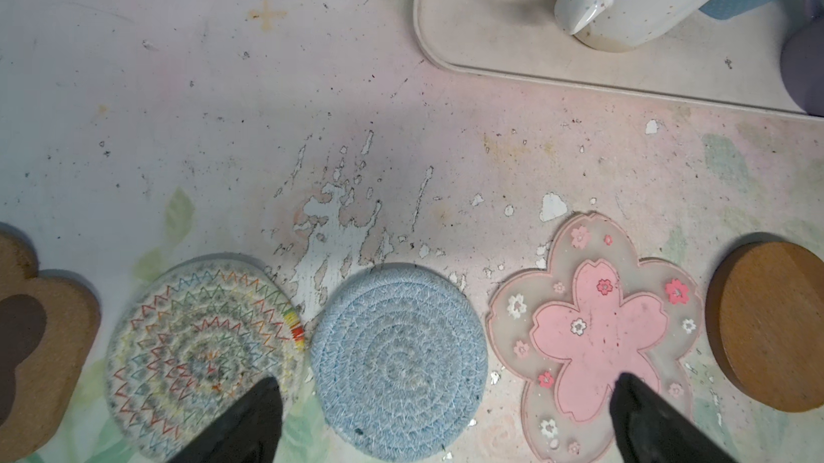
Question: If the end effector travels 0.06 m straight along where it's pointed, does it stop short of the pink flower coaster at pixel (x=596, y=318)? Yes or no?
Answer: Yes

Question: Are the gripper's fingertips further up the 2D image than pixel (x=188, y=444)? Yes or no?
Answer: Yes.

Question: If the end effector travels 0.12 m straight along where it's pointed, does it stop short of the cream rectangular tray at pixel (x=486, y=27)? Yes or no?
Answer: Yes

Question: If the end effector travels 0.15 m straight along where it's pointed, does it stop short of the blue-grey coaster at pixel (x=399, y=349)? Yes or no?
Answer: No

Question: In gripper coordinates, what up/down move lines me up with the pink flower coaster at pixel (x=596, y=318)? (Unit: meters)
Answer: It's 0.091 m down in the gripper's frame.

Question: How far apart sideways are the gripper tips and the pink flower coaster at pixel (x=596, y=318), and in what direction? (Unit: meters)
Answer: It comes to 0.106 m to the right.

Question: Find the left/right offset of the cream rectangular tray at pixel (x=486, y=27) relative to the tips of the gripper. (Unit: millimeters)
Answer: Estimate: 32 mm to the right.

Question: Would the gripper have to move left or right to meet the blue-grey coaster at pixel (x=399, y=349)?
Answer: I'm going with left.

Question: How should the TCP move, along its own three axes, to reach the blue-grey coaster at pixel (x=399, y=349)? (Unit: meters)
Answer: The gripper should go 0.027 m to the left, 0.088 m down and 0.085 m forward.

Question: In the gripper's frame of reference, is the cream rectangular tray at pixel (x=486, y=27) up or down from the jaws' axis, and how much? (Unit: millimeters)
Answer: Move 76 mm up.

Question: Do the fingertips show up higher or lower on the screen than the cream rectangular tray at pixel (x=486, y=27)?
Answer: In the image, the fingertips appear lower than the cream rectangular tray at pixel (x=486, y=27).

